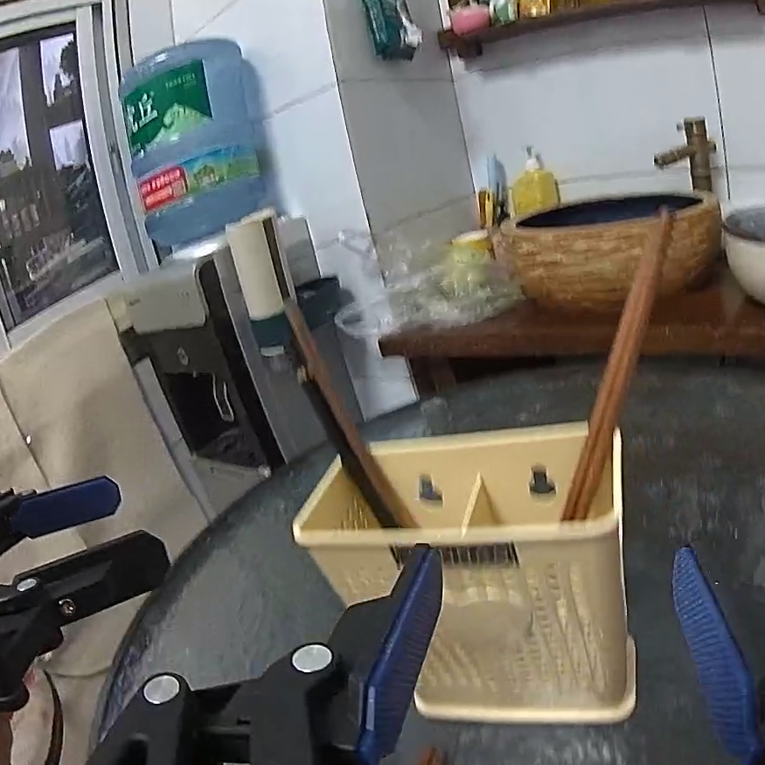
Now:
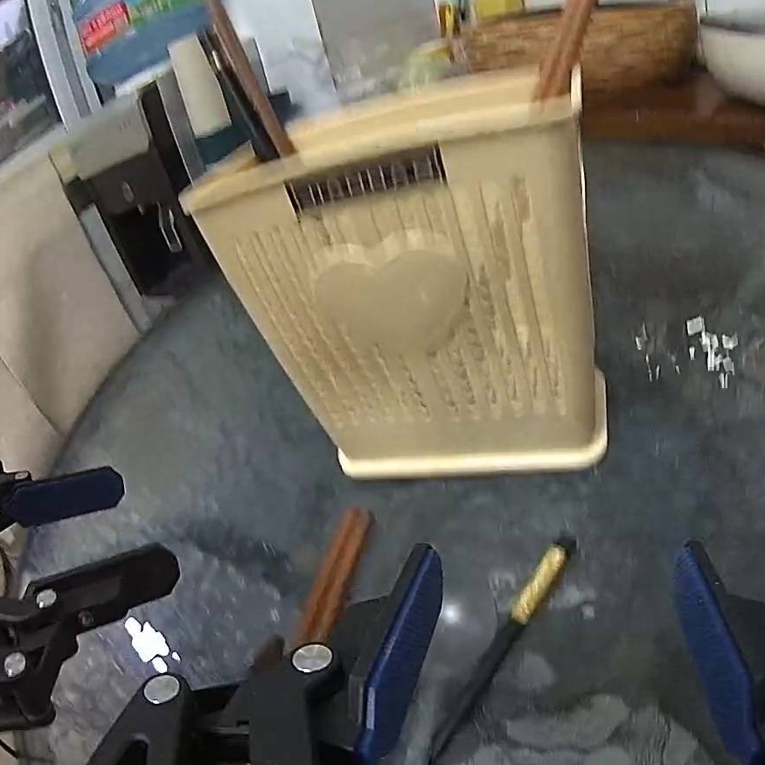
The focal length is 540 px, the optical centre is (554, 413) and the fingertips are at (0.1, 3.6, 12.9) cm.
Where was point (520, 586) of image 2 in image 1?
out of view
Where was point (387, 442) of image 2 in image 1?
[459, 697]
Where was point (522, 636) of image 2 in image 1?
out of view
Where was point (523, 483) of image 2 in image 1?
[568, 732]
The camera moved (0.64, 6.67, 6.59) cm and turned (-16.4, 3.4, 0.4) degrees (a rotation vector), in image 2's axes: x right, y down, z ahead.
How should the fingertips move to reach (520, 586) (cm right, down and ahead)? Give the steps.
Same point in image 1: out of view, so can't triangulate
Estimated depth ≈ 20.7 cm
Right of the camera ≈ -1.4 cm
Down from the camera ≈ 6.9 cm
Offset = (right, down, depth) - fingertips = (-1.4, 6.9, 20.7) - (0.1, 3.6, 12.9) = (-1.5, 3.3, 7.8) cm
Between the fingers? no
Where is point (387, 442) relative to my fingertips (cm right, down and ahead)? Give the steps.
Same point in image 1: (459, 697)
Lens distortion: too large to triangulate
Estimated depth ≈ 24.4 cm
Right of the camera ≈ -7.8 cm
Down from the camera ≈ 1.4 cm
Offset = (right, down, depth) - fingertips = (-7.8, 1.4, 24.4) - (0.1, 3.6, 12.9) = (-7.9, -2.2, 11.5) cm
Between the fingers? no
